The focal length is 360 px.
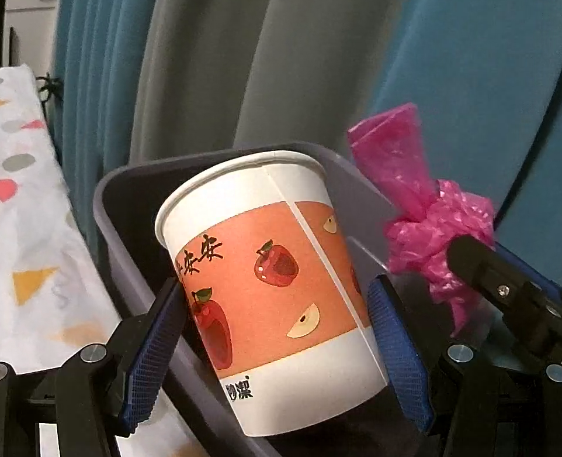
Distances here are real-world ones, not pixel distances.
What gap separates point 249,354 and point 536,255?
0.812ft

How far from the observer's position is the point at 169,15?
11.71 inches

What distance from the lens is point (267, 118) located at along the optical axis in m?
0.332

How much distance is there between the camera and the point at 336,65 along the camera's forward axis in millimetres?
289

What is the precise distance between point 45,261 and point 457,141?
305mm

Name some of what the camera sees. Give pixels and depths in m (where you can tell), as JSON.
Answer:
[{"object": "paper cup", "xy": [276, 279], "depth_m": 0.096}, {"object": "grey bin", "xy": [141, 256]}]

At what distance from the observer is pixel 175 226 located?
11.0cm

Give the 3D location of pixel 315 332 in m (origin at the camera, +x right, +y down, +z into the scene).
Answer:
(0.009, 0.028, 0.093)

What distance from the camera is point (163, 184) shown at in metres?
0.237

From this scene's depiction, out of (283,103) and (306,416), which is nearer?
(306,416)

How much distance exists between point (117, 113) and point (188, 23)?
0.218 metres

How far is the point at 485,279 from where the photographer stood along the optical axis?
127 mm

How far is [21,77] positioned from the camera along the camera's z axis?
360 millimetres

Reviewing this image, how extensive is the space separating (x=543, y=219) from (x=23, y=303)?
0.353 metres

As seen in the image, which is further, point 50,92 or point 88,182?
point 50,92

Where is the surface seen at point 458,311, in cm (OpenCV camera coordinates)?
(8.9, 4.3, 16.1)

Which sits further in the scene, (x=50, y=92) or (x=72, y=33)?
(x=50, y=92)

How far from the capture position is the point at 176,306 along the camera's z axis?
10.6cm
